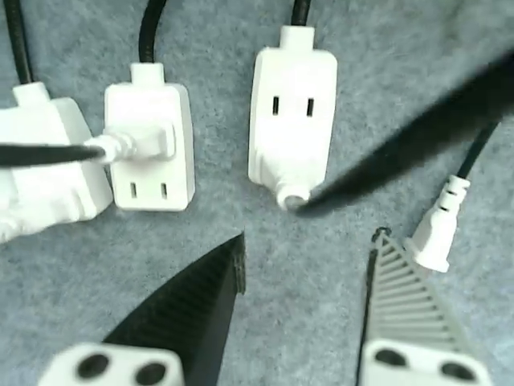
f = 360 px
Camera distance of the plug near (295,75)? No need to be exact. Approximately 12 cm
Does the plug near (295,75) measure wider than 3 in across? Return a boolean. False
